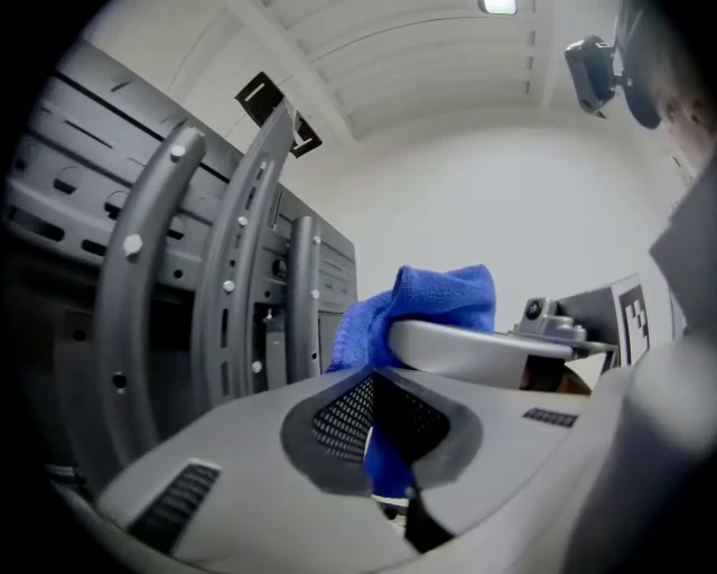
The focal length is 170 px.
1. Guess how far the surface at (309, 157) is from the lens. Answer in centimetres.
The camera is 137.1 centimetres from the surface at (309, 157).
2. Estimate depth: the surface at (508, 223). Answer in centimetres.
Approximately 62.1 centimetres.
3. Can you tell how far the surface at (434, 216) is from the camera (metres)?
That's 0.783 metres.
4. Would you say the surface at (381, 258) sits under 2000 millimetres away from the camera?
Yes
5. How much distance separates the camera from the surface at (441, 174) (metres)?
0.803 metres, roughly.
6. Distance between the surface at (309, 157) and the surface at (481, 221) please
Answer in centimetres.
My estimate is 158.5 centimetres.
